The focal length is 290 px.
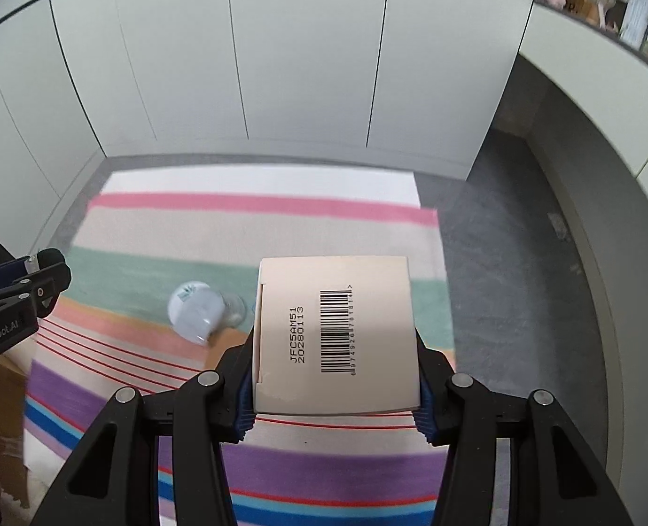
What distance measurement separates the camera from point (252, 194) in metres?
0.39

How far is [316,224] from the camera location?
14.31 inches

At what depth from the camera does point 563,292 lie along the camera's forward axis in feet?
2.65

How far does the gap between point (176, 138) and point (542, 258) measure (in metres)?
1.59

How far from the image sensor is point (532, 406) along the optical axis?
0.186 feet

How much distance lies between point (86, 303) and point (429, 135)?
1.09 meters

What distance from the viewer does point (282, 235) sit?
355 mm

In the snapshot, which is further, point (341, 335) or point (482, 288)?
point (482, 288)

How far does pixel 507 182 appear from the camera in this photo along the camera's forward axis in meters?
1.09

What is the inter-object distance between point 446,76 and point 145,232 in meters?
0.92

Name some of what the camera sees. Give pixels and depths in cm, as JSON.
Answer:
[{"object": "beige carton", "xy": [335, 334], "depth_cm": 8.5}]

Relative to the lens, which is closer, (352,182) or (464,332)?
(352,182)

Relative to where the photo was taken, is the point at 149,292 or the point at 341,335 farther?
the point at 149,292

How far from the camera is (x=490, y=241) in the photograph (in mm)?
920

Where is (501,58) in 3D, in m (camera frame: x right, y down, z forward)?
(0.553, -0.637, 0.608)

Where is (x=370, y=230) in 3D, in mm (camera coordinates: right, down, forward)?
(59, -41, 360)

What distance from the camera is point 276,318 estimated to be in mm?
87

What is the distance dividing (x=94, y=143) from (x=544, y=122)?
2.43 m
